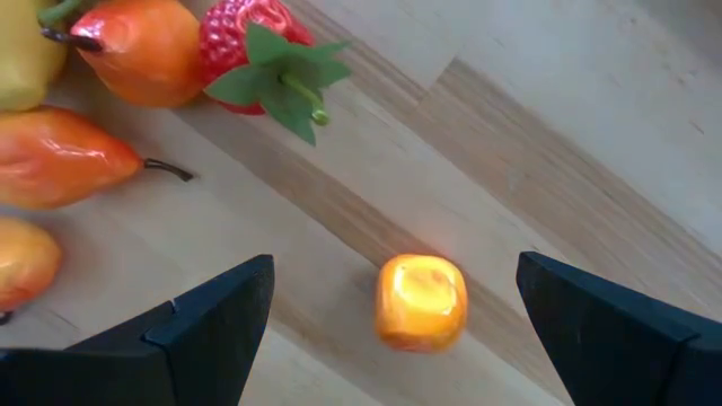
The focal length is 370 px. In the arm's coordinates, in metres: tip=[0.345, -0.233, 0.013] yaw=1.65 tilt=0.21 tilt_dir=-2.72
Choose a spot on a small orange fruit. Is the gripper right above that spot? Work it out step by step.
Small orange fruit: at (421, 301)
Where the gripper would land: (403, 263)
Error right in the image ≈ 0.005 m
Error up in the image ≈ -0.009 m
Image right, in the arm's axes = (cos(yaw), sin(yaw)) = (cos(1.65), sin(1.65)) = (-0.079, 0.997)
Image up, in the arm's axes = (-sin(yaw), cos(yaw)) = (-0.997, -0.079)
Move = error right × image right + error up × image up = 0.005 × (-0.079, 0.997) + (-0.009) × (-0.997, -0.079) = (0.009, 0.006) m
Target = tip + move = (0.345, -0.233) + (0.009, 0.006) = (0.354, -0.227) m
Distance to move = √(0.009² + 0.006²) = 0.011 m
Lined up (within 0.02 m)? 0.011 < 0.02, so yes
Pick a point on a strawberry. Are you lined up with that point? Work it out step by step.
Strawberry: at (254, 41)
Where the gripper would land: (403, 263)
Error right in the image ≈ -0.034 m
Error up in the image ≈ 0.059 m
Image right, in the arm's axes = (cos(yaw), sin(yaw)) = (cos(1.65), sin(1.65)) = (-0.079, 0.997)
Image up, in the arm's axes = (-sin(yaw), cos(yaw)) = (-0.997, -0.079)
Move = error right × image right + error up × image up = -0.034 × (-0.079, 0.997) + 0.059 × (-0.997, -0.079) = (-0.056, -0.039) m
Target = tip + move = (0.345, -0.233) + (-0.056, -0.039) = (0.289, -0.272) m
Distance to move = √((-0.056)² + (-0.039)²) = 0.068 m
Lined up (within 0.02 m)? 0.068 ≥ 0.02, so no
